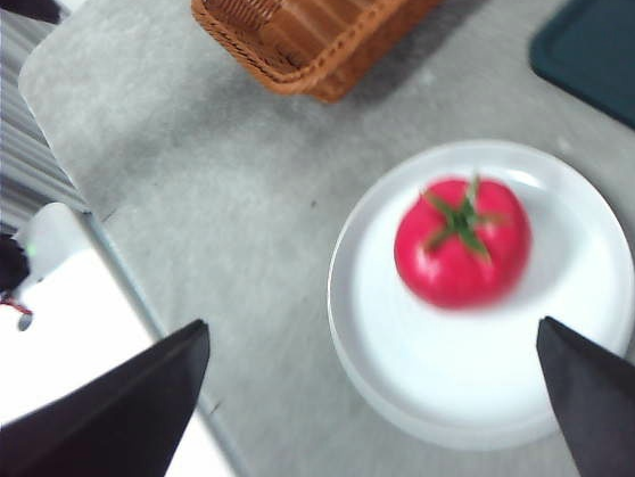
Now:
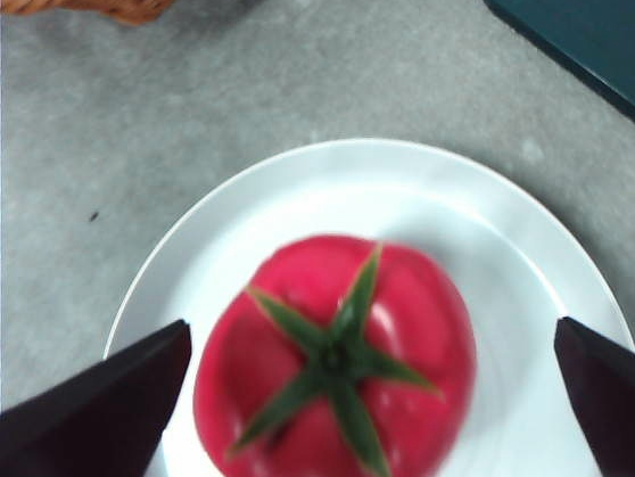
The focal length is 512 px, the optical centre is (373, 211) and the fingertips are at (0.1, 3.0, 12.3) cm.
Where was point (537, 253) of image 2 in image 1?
[568, 195]
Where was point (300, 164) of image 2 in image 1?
[432, 160]
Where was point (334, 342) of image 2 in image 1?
[460, 213]
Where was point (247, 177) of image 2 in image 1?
[404, 168]
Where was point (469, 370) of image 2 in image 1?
[528, 235]
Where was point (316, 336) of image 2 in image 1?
[452, 211]
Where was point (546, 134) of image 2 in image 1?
[573, 135]
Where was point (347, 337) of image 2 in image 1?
[466, 212]
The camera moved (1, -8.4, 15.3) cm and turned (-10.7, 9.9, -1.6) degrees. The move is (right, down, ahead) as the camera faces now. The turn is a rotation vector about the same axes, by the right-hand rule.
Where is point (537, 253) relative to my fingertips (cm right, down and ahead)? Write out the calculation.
Same point in image 1: (568, 195)
Lens distortion: small
Without the rotation = (568, 195) rotated by (10.7, -9.9, 1.6) degrees = (477, 105)
Shift in y = 105 − 253 = -148 px
Pixels from centre = 105 − 211 = -106 px
Depth = (focal length × move down − pixels from centre × move ahead) ÷ shift = (512 × (-8.4) − (-106) × 15.3) ÷ (-148) = (-4300.8 − (-1621.8)) ÷ (-148) = -2679 ÷ (-148) = 18.1 cm
Right of the camera = (x − centre x) × depth ÷ focal length = (537 − 373) × 18.1 ÷ 512 = 5.8 cm
Down from the camera = (y − centre y) × depth ÷ focal length = (253 − 211) × 18.1 ÷ 512 = 1.5 cm
Offset = (right, down, depth) − fingertips = (5.8, 1.5, 18.1) − (0.1, 3.0, 12.3) = (5.7, -1.5, 5.8) cm
Would closing now pinch that exact spot? no
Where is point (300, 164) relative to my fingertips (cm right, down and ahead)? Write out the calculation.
Same point in image 1: (432, 160)
Lens distortion: small
Without the rotation = (432, 160) rotated by (10.7, -9.9, 1.6) degrees = (346, 61)
Shift in y = 61 − 164 = -103 px
Pixels from centre = 61 − 211 = -150 px
Depth = (focal length × move down − pixels from centre × move ahead) ÷ shift = (512 × (-8.4) − (-150) × 15.3) ÷ (-103) = (-4300.8 − (-2295)) ÷ (-103) = -2005.8 ÷ (-103) = 19.5 cm
Right of the camera = (x − centre x) × depth ÷ focal length = (300 − 373) × 19.5 ÷ 512 = -2.8 cm
Down from the camera = (y − centre y) × depth ÷ focal length = (164 − 211) × 19.5 ÷ 512 = -1.8 cm
Offset = (right, down, depth) − fingertips = (-2.8, -1.8, 19.5) − (0.1, 3.0, 12.3) = (-2.9, -4.8, 7.2) cm
Would closing now pinch that exact spot? no
